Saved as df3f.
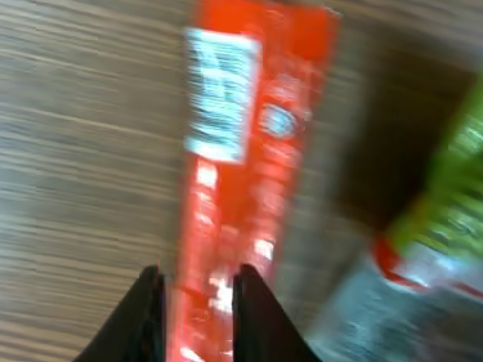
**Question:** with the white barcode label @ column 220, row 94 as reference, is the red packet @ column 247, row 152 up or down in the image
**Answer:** down

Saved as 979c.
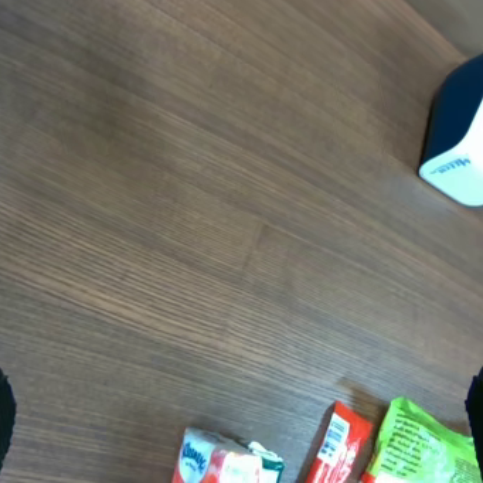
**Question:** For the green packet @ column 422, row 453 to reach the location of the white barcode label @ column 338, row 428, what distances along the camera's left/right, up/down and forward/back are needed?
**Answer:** left 6.6 centimeters, up 2.4 centimeters, back 0.9 centimeters

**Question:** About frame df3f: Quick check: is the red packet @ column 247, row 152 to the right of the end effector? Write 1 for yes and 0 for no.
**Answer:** 1

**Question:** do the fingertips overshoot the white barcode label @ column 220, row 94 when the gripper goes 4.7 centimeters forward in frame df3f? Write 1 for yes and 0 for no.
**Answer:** 1

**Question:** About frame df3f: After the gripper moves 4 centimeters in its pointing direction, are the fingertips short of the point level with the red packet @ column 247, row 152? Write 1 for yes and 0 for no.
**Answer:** 0

